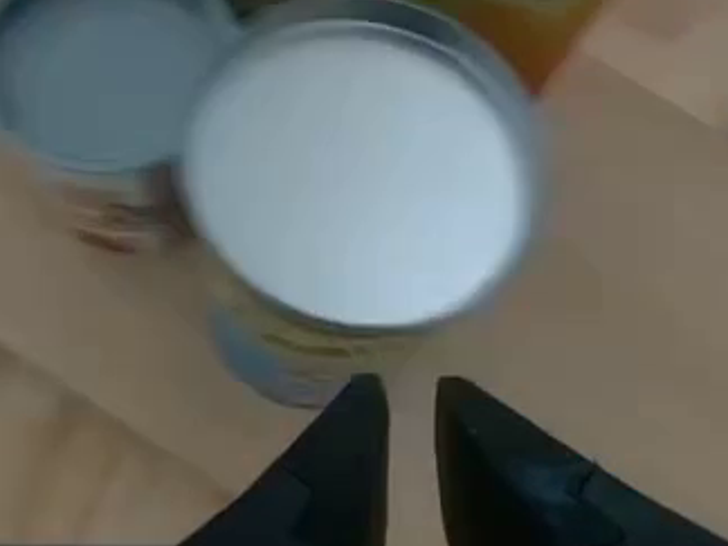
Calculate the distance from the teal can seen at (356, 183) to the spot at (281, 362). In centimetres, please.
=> Approx. 5 cm.
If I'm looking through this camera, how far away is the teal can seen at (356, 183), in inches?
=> Approx. 5 in.
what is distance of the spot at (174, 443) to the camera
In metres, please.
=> Approx. 0.20 m.
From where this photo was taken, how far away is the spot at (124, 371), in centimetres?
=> Approx. 21 cm.
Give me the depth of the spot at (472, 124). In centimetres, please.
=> Approx. 14 cm.
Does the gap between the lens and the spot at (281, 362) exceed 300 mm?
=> No.
